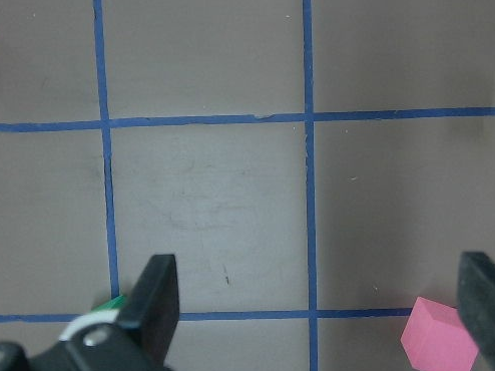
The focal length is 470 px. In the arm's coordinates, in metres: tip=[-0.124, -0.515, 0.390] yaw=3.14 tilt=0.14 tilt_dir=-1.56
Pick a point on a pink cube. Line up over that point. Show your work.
Pink cube: at (441, 349)
Going straight down, the gripper lands at: (302, 159)
Gap right in the image ≈ 0.145 m
Gap up in the image ≈ -0.202 m
Image right, in the arm's axes = (cos(yaw), sin(yaw)) = (cos(3.14), sin(3.14)) = (-1.000, 0.002)
Image up, in the arm's axes = (-sin(yaw), cos(yaw)) = (-0.002, -1.000)
Move = gap right × image right + gap up × image up = 0.145 × (-1.000, 0.002) + (-0.202) × (-0.002, -1.000) = (-0.145, 0.202) m
Target = tip + move = (-0.124, -0.515) + (-0.145, 0.202) = (-0.269, -0.313) m
Length of the move = √((-0.145)² + 0.202²) = 0.249 m
Lined up before moving (within 0.02 m)? 0.249 ≥ 0.02, so no
